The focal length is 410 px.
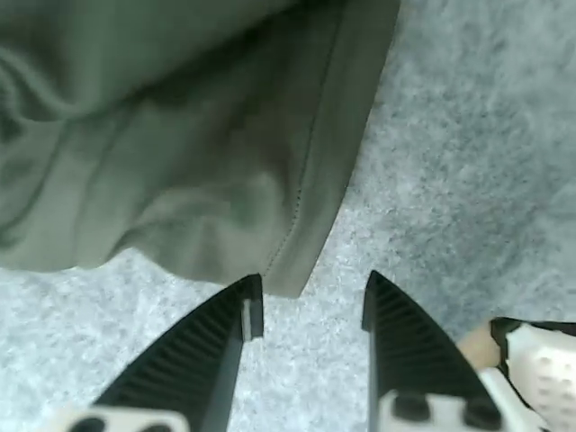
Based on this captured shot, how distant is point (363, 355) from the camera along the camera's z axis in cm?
17.7

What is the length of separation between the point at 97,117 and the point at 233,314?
0.077 m

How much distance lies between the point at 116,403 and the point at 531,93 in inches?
6.02

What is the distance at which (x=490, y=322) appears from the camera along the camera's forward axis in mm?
180

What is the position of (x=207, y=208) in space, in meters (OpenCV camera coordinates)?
(-0.027, -0.003, 0.141)

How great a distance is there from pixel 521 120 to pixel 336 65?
0.225ft

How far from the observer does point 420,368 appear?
0.288ft

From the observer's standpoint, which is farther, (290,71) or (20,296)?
(20,296)

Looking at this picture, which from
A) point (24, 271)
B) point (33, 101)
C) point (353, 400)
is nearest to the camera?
point (33, 101)

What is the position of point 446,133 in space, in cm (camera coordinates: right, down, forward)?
(5.7, -2.9, 14.4)

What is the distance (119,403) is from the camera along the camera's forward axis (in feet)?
0.260

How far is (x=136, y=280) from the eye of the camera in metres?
0.163

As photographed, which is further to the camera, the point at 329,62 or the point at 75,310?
the point at 75,310

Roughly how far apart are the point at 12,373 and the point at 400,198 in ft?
0.603

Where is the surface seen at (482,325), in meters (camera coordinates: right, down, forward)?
(0.087, 0.048, 0.180)

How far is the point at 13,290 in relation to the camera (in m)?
0.163

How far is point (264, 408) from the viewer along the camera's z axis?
190 mm

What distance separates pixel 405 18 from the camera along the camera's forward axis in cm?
12.9

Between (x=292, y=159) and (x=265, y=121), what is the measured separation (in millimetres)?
16

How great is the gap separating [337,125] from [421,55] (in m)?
0.035

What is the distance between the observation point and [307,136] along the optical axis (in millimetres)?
142

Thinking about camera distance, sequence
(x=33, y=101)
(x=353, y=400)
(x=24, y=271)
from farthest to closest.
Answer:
(x=353, y=400) → (x=24, y=271) → (x=33, y=101)
